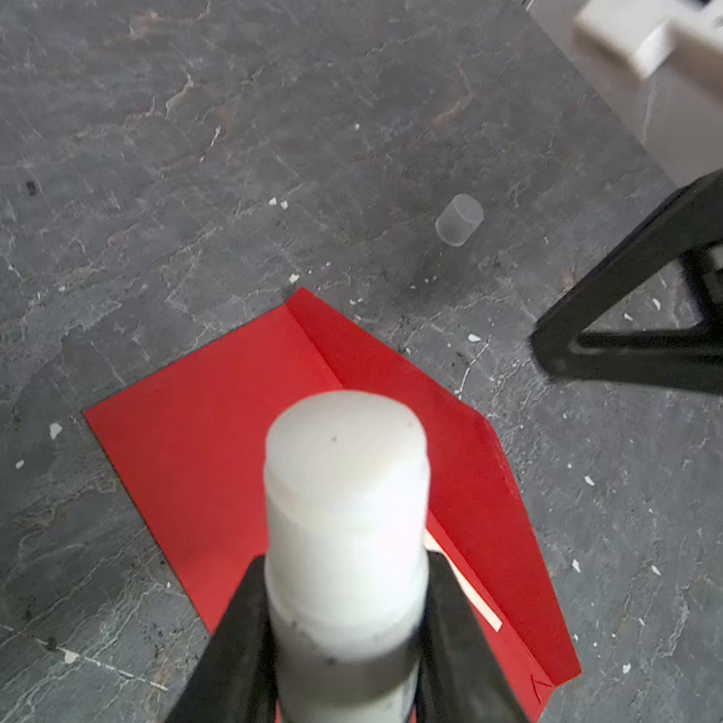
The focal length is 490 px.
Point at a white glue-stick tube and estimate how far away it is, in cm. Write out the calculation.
Pixel: (347, 447)
Edge pixels: (266, 581), (426, 581)
Span in pixels = 426 − 266 = 160 px
Real span ≈ 2.3 cm
Distance = focal length × real span ÷ span in pixels = 490 × 2.3 ÷ 160 = 7.0 cm
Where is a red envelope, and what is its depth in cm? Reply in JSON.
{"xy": [182, 429], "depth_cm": 22.3}
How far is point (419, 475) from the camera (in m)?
0.067
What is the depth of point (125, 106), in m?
0.301
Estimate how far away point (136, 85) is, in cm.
31.2
